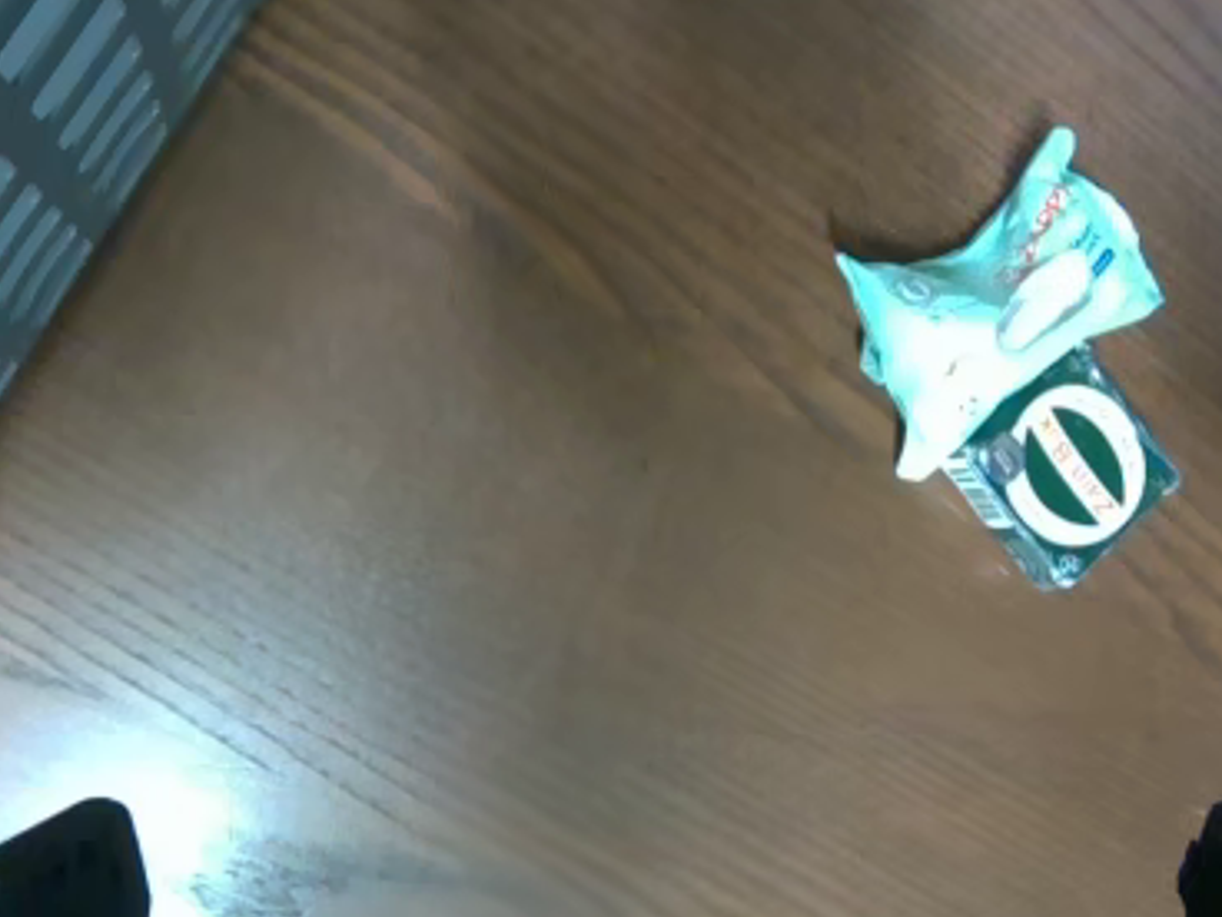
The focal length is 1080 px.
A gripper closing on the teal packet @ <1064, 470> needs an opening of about 67 millimeters.
